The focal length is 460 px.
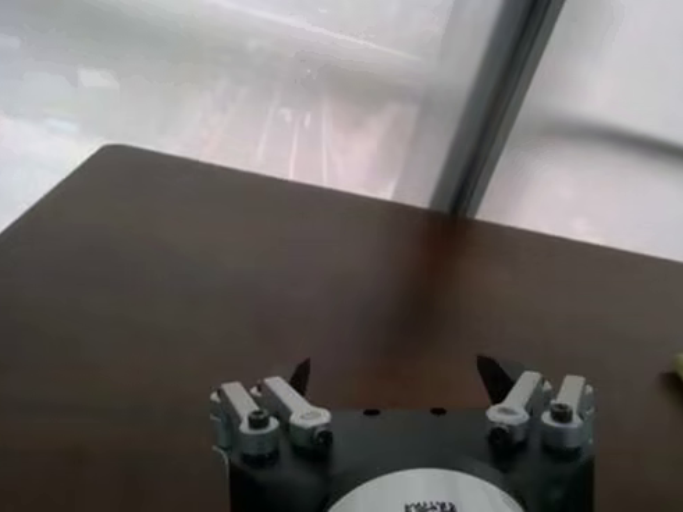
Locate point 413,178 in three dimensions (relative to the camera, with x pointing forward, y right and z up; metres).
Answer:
(0.826, 0.133, 0.140)

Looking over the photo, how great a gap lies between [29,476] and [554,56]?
83.2cm

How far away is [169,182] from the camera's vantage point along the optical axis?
0.554m

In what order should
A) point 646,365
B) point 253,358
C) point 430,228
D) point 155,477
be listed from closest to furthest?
point 155,477 → point 253,358 → point 646,365 → point 430,228

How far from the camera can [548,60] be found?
73.1 cm

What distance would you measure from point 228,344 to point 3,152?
644mm

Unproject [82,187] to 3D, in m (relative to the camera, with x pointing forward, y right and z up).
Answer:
(0.508, -0.274, 0.073)

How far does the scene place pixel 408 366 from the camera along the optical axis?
390 millimetres

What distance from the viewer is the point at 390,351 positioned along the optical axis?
401 mm

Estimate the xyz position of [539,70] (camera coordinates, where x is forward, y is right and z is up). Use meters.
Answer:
(0.741, 0.332, 0.311)

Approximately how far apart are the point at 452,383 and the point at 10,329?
334 millimetres

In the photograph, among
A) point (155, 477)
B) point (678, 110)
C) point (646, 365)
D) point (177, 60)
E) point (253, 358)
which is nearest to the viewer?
point (155, 477)

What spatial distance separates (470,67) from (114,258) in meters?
0.595

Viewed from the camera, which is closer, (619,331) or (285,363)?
(285,363)

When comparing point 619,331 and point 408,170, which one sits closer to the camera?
point 619,331

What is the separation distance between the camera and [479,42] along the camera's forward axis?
704mm

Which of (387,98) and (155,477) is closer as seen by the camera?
(155,477)

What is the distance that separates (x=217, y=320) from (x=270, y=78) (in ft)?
1.555

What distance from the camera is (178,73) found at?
71.8cm

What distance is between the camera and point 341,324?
416mm

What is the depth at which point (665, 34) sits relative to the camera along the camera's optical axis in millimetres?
709

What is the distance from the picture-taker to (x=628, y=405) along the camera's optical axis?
0.406m

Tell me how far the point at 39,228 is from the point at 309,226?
0.853ft
